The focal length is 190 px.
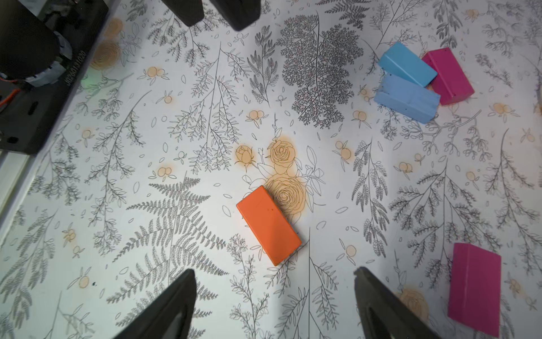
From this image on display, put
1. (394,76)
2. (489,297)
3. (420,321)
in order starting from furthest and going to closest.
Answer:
1. (394,76)
2. (489,297)
3. (420,321)

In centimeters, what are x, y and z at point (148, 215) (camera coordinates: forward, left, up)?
(18.0, 11.9, -4.0)

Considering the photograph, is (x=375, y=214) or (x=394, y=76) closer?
(x=375, y=214)

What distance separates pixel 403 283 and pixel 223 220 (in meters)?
0.170

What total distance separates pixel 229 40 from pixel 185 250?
0.231m

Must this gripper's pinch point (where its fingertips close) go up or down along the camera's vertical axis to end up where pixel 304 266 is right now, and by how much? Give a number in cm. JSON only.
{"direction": "down", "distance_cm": 3.0}

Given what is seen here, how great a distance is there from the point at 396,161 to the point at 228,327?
21.5 cm

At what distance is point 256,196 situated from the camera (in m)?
0.172

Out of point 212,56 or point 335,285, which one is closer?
point 335,285

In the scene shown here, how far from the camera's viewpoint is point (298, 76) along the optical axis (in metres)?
0.225

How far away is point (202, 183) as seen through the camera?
18.9 centimetres

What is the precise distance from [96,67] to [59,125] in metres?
0.073

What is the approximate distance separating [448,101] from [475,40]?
0.114 meters

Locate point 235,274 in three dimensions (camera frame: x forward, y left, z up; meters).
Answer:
(0.168, 0.033, -0.085)

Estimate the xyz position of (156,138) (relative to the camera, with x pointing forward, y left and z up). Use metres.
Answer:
(0.201, 0.125, 0.032)

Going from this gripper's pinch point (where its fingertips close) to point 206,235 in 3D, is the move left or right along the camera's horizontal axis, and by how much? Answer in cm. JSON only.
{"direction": "left", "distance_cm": 6.3}

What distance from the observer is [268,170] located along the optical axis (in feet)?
0.636

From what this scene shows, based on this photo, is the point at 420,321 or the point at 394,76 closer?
the point at 420,321

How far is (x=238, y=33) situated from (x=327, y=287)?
0.931ft

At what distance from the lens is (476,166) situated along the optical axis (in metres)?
0.199

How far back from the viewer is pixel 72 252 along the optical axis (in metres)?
0.170

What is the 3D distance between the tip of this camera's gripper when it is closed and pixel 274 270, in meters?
0.081

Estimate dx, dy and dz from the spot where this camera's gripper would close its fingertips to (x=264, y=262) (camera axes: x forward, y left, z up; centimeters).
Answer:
(7.6, 0.8, -2.6)

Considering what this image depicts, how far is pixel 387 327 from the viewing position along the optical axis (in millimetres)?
71

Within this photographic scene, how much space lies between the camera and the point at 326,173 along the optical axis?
19.4 cm

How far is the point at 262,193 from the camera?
0.173m

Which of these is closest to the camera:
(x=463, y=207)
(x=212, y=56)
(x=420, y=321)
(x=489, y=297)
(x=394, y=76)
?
(x=420, y=321)
